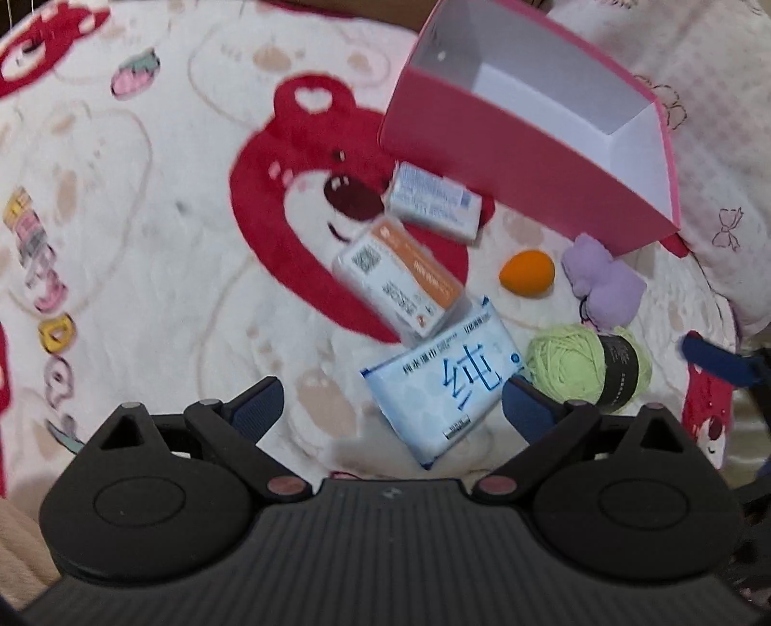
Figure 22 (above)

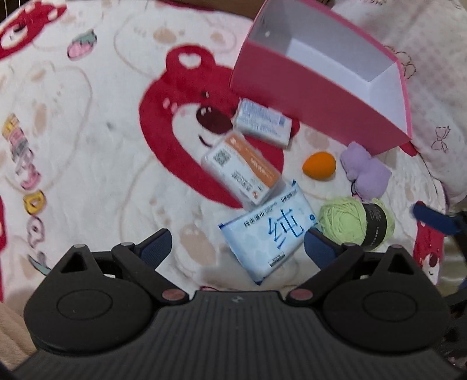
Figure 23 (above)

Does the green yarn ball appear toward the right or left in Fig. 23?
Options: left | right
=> right
